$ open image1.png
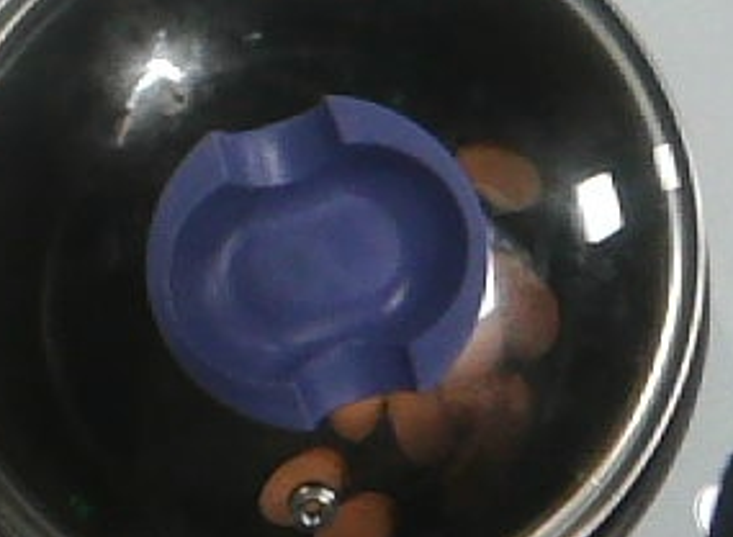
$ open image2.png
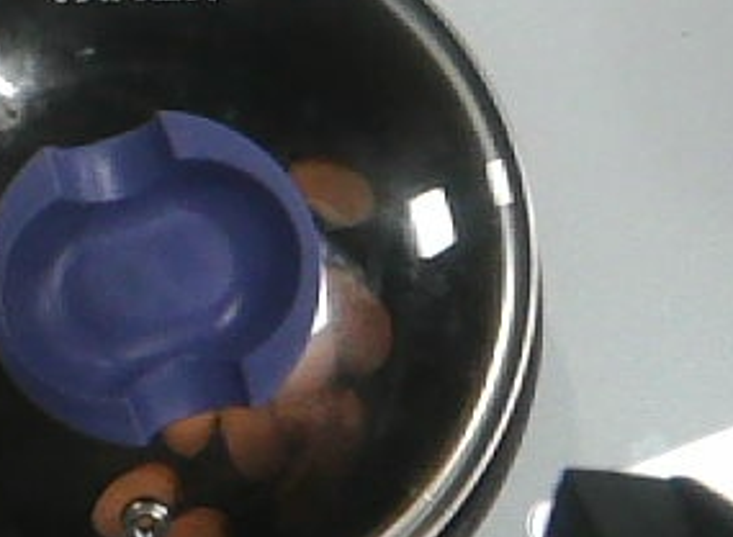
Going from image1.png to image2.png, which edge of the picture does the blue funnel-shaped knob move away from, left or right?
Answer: Right
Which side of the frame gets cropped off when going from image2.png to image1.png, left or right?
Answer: Right
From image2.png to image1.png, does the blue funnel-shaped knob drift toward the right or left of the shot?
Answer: Right
